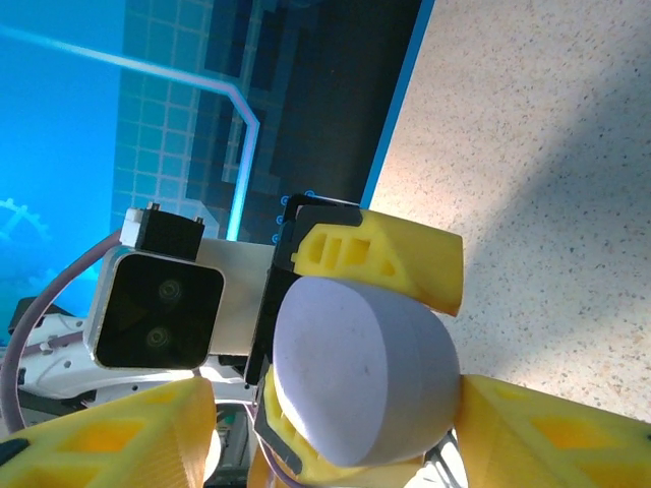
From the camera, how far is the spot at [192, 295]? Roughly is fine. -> The spot at [192, 295] sits about 15 centimetres away.
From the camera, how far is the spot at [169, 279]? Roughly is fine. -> The spot at [169, 279] sits about 14 centimetres away.
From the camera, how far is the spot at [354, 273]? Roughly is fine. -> The spot at [354, 273] sits about 12 centimetres away.
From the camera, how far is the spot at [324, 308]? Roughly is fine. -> The spot at [324, 308] sits about 10 centimetres away.
